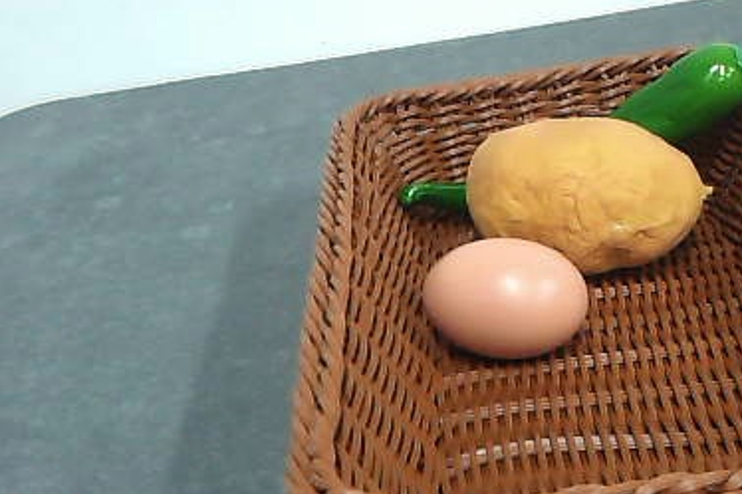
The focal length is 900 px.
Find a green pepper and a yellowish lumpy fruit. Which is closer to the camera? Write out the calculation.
Green pepper: pixel (713, 78), depth ≈ 37.7 cm
Yellowish lumpy fruit: pixel (590, 187), depth ≈ 33.4 cm
Comparison: 33.4 < 37.7
Answer: yellowish lumpy fruit
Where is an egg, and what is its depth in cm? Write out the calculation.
Location: (502, 296)
Edges: (423, 298), (588, 298)
Span in the image = 588 - 423 = 165 px
Physical span ≈ 5.8 cm
Distance = focal length * physical span / span in the image = 900 * 5.8 / 165 = 31.6 cm
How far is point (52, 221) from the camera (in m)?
0.51
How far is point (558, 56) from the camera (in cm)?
64.5
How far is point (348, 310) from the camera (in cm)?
28.3
